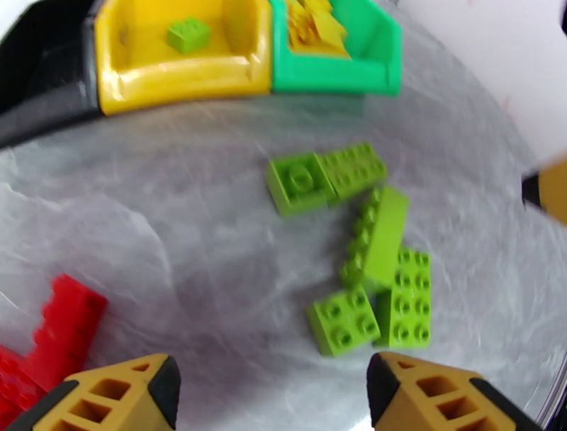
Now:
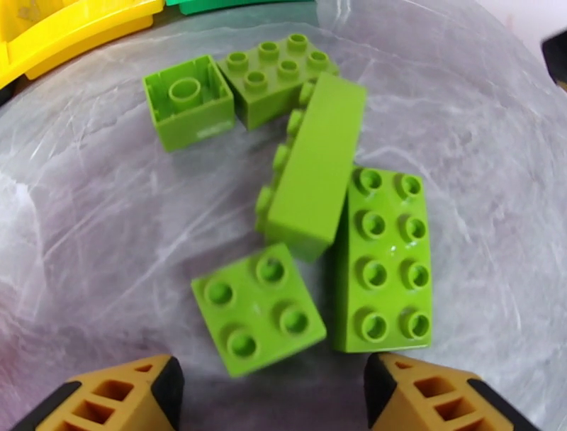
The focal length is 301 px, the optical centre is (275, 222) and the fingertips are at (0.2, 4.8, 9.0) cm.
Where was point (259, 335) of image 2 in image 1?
[352, 333]
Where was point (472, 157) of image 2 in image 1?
[458, 234]
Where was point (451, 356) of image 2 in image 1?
[437, 356]
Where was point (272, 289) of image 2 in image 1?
[357, 309]
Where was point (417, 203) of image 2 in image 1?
[426, 268]
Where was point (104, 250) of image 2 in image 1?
[234, 280]
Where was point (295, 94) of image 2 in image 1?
[366, 192]
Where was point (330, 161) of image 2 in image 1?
[390, 245]
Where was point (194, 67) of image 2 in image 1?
[306, 163]
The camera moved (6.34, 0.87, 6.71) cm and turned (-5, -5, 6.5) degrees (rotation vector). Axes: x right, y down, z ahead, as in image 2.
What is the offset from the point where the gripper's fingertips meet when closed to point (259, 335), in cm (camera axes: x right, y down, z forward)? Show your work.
In image 1: (352, 333)
Lens distortion: too large to triangulate
Estimated depth ≈ 8.1 cm
Right of the camera ≈ -0.4 cm
Down from the camera ≈ 3.2 cm
Offset = (right, down, depth) - fingertips = (-0.4, 3.2, 8.1) - (0.2, 4.8, 9.0) = (-0.6, -1.6, -0.9) cm
Between the fingers? no
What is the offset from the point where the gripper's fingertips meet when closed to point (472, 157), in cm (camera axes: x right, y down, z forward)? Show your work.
In image 1: (458, 234)
Lens distortion: too large to triangulate
Estimated depth ≈ 13.4 cm
Right of the camera ≈ 10.9 cm
Down from the camera ≈ -3.6 cm
Offset = (right, down, depth) - fingertips = (10.9, -3.6, 13.4) - (0.2, 4.8, 9.0) = (10.7, -8.4, 4.4) cm
Between the fingers? no
